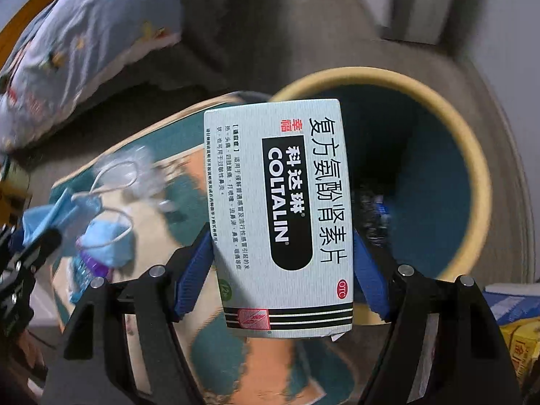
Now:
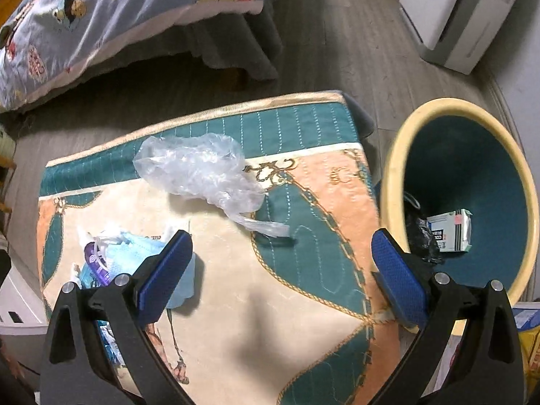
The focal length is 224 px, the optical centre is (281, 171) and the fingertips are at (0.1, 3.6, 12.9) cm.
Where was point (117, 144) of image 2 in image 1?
[93, 163]
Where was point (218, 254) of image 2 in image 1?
[145, 229]
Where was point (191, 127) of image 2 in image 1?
[134, 143]
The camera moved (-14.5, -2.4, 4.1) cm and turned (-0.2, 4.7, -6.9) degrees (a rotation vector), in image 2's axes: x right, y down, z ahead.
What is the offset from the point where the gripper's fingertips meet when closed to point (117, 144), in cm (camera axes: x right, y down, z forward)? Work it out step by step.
Match in image 1: (93, 163)
Lens distortion: too large to triangulate
Depth by eye ≈ 22.4 cm
Right of the camera ≈ -20.6 cm
Down from the camera ≈ -3.4 cm
Offset = (right, down, depth) - fingertips = (-20.6, -3.4, 22.4) - (0.1, 3.6, 12.9) = (-20.7, -7.0, 9.5) cm
Between the fingers? no
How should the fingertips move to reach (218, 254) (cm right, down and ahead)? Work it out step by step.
Match in image 1: (145, 229)
Lens distortion: too large to triangulate
Depth by eye ≈ 18.5 cm
Right of the camera ≈ -5.7 cm
Down from the camera ≈ 7.4 cm
Offset = (right, down, depth) - fingertips = (-5.7, 7.4, 18.5) - (0.1, 3.6, 12.9) = (-5.8, 3.8, 5.6) cm
Between the fingers? no
